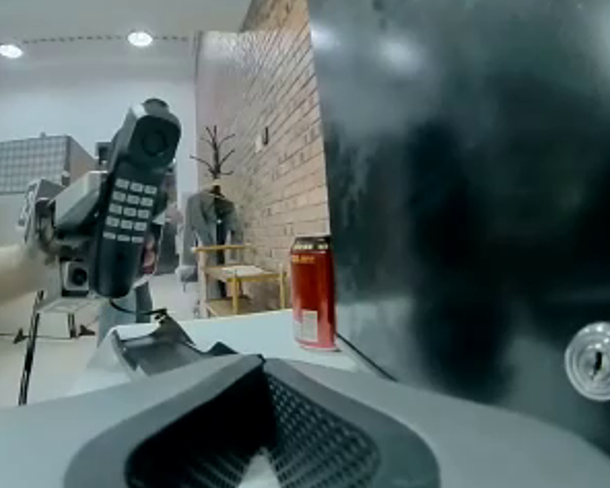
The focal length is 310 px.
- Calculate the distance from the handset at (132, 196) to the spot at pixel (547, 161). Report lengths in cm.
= 27.1
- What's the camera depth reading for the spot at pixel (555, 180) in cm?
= 7.8
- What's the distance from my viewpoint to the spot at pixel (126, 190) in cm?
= 23.4
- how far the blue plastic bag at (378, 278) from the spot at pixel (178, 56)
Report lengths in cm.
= not in the image
